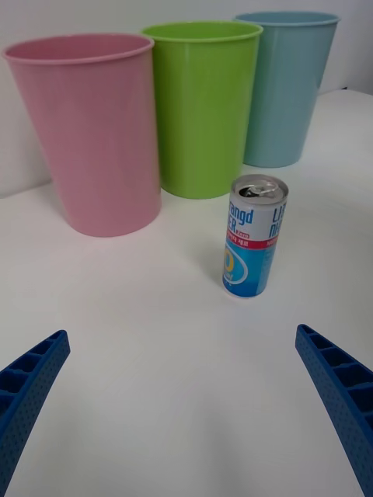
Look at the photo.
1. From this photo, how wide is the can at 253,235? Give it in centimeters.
5.0 centimeters.
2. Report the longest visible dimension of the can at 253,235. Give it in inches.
5.3 inches.
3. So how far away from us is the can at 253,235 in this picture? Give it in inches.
11.3 inches.
